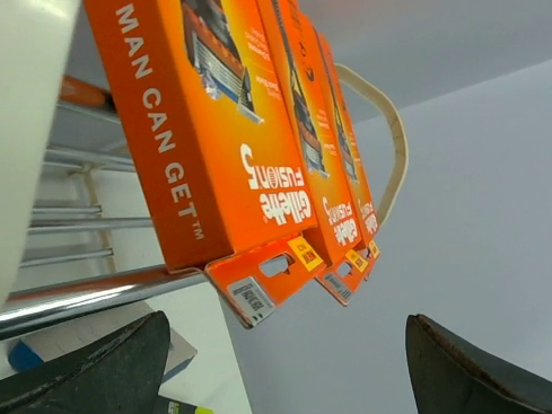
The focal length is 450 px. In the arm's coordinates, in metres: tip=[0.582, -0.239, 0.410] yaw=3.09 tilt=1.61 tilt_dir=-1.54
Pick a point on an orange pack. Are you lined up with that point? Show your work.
Orange pack: at (186, 55)
Going straight down, the gripper lands at: (257, 328)
Offset right in the image ≈ -0.072 m
Offset up in the image ≈ 0.058 m
Image right, in the arm's axes = (cos(yaw), sin(yaw)) = (cos(3.09), sin(3.09)) = (-0.999, 0.052)
Image up, in the arm's axes = (-sin(yaw), cos(yaw)) = (-0.052, -0.999)
Move = offset right × image right + offset up × image up = -0.072 × (-0.999, 0.052) + 0.058 × (-0.052, -0.999) = (0.069, -0.062) m
New position = tip + move = (0.582, -0.239) + (0.069, -0.062) = (0.651, -0.301) m
Distance to move = √(0.069² + (-0.062)²) = 0.093 m
Lined up (within 0.02 m)? 0.093 ≥ 0.02, so no
